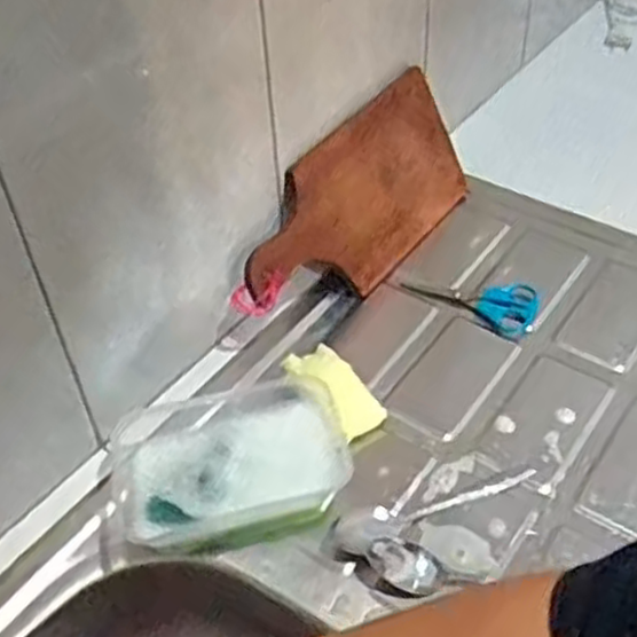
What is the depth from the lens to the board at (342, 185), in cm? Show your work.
Edges: (255, 302), (441, 117)
True size parallel to the image plane ≈ 25.4 cm
Size in pixels = √((441 - 255)² + (302 - 117)²) = 262 px
Focal length ≈ 830 px
Distance from the camera = focal length × true size / size in pixels = 830 × 25.4 / 262 = 80.5 cm
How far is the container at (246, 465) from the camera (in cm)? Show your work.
Edges: (112, 496), (349, 445)
True size parallel to the image plane ≈ 19.0 cm
Size in pixels = √((349 - 112)² + (496 - 445)²) = 242 px
Distance from the camera = focal length × true size / size in pixels = 830 × 19.0 / 242 = 65.2 cm
